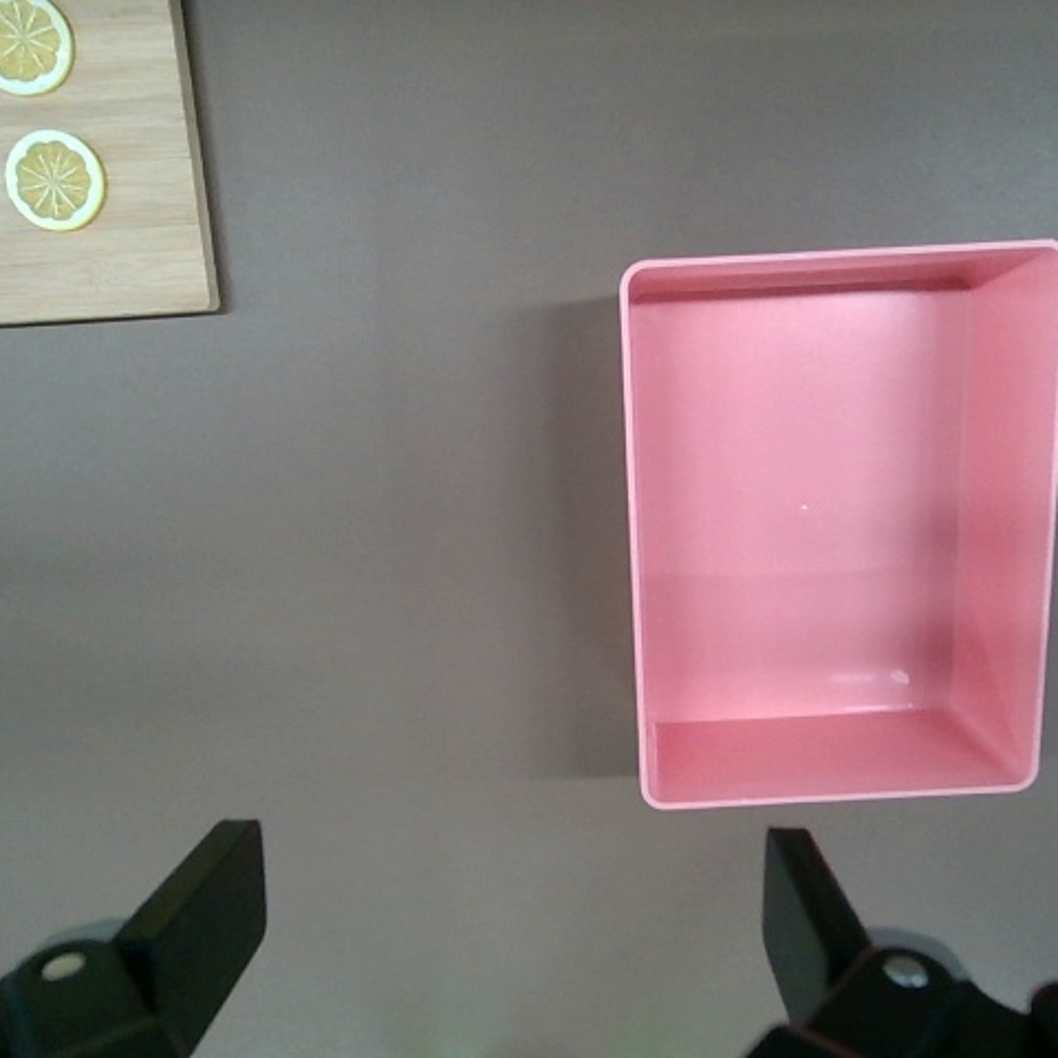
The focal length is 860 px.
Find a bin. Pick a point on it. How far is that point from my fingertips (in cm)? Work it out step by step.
Where the fingertips would meet: at (522, 843), depth ~ 16.4 cm
Bin: at (838, 530), depth ~ 58.1 cm
Forward = object depth - fingertip depth = 58.1 - 16.4 = 41.7 cm
Right of the fingertips ~ 18.8 cm
Down from the fingertips ~ -6.2 cm
Distance = sqrt(forward**2 + right**2 + down**2) = sqrt(41.7**2 + 18.8**2 + (-6.2)**2) = 46.2 cm
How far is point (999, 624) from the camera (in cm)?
54.3
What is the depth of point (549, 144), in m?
0.531
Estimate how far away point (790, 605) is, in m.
0.592
